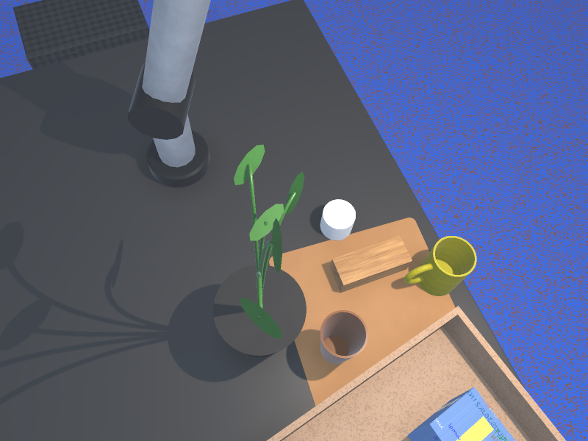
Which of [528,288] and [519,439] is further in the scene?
[528,288]

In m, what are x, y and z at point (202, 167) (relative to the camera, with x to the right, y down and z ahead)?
(-0.155, -0.090, 0.903)

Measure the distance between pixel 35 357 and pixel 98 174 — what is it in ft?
1.04

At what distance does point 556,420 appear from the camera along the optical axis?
1.52 metres

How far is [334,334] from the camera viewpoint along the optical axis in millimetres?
818

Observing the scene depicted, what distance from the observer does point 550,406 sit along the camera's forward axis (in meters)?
1.53

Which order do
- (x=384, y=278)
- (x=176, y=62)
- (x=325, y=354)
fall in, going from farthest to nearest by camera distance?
(x=384, y=278), (x=325, y=354), (x=176, y=62)

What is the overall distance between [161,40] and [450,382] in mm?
624

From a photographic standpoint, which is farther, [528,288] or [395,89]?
[395,89]

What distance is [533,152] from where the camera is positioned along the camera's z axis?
190.4 cm

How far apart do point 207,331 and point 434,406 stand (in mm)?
355

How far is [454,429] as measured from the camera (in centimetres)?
69.4

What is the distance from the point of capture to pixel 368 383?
0.79 metres

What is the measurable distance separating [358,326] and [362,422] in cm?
14.3

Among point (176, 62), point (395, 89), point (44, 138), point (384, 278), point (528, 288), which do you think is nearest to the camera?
point (176, 62)

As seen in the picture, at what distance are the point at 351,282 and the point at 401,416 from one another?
206mm

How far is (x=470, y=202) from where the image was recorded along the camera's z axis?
1.81m

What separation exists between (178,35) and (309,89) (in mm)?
438

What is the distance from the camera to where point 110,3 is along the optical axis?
1.74 meters

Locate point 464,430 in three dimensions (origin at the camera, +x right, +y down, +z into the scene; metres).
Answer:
(0.224, 0.275, 0.698)

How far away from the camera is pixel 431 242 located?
89.8 cm

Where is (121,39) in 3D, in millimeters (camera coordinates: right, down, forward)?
(-552, -581, 1706)
